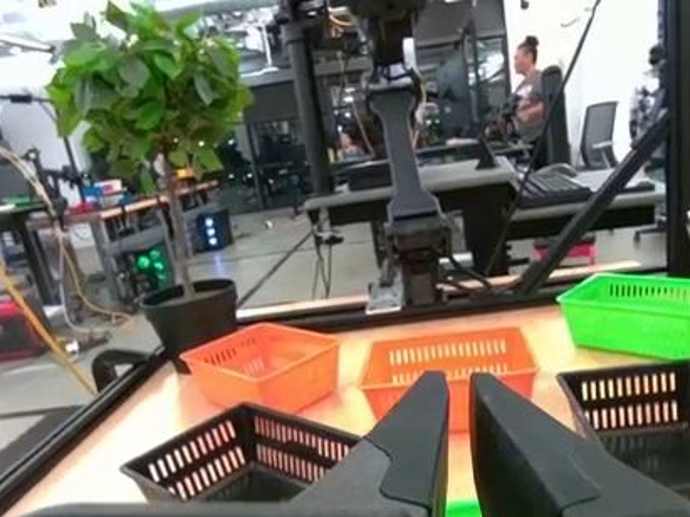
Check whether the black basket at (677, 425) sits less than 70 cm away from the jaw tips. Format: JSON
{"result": true}

